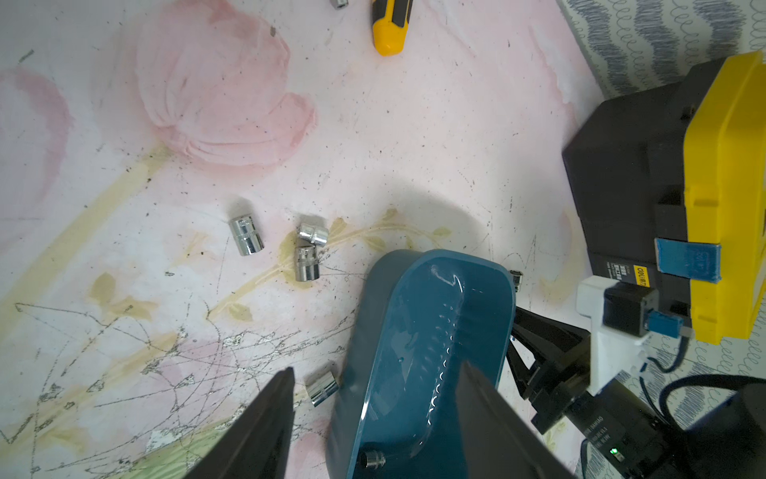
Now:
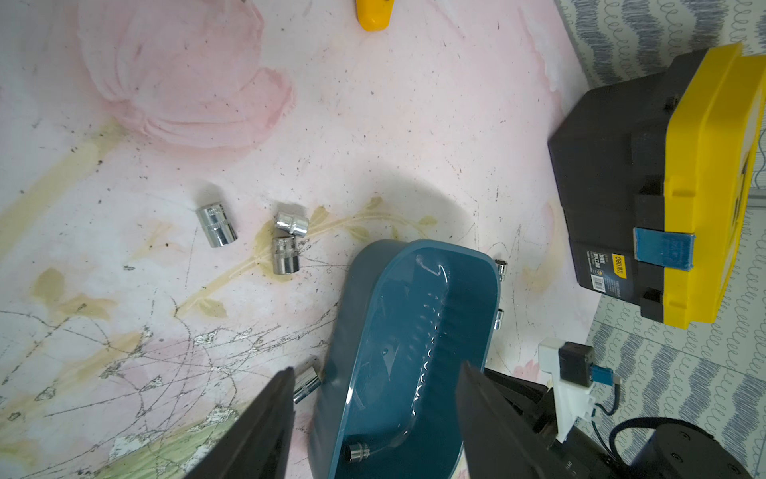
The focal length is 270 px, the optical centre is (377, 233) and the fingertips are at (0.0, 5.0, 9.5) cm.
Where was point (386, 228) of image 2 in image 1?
[401, 238]
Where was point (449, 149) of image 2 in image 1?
[461, 162]
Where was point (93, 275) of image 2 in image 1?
[139, 280]
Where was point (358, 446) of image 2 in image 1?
[374, 454]
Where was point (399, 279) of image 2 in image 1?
[414, 288]
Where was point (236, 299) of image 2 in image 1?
[261, 304]
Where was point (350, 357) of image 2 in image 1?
[367, 363]
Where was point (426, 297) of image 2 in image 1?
[441, 307]
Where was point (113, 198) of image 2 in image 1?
[158, 212]
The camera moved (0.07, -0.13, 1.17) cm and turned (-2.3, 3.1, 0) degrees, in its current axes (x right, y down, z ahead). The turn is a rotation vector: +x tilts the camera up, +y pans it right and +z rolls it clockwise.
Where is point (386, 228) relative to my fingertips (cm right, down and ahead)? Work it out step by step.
Match in image 1: (401, 238)
Lens distortion: small
Corrected for the turn = (401, 238) rotated by (2.3, -3.1, 0) degrees = (386, 227)
Shift in y = 227 − 228 = -1 px, too small to triangulate
Depth ≈ 27.1 cm
Right of the camera = (x − centre x) × depth / focal length = (386 − 377) × 27.1 / 270 = 0.9 cm
Down from the camera = (y − centre y) × depth / focal length = (228 − 233) × 27.1 / 270 = -0.5 cm
From the fingertips = (right, down, depth) − fingertips = (0.9, -0.5, 27.1) − (0.0, 5.0, 9.5) = (0.9, -5.5, 17.6) cm
Between the fingers? no
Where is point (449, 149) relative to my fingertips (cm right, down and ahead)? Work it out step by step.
Match in image 1: (461, 162)
Lens distortion: small
Corrected for the turn = (461, 162) rotated by (2.3, -3.1, 0) degrees = (446, 151)
Shift in x = 446 − 449 = -3 px, too small to triangulate
Depth ≈ 30.2 cm
Right of the camera ≈ 8.0 cm
Down from the camera ≈ -8.7 cm
From the fingertips = (right, down, depth) − fingertips = (8.0, -8.7, 30.2) − (0.0, 5.0, 9.5) = (8.0, -13.7, 20.7) cm
Between the fingers? no
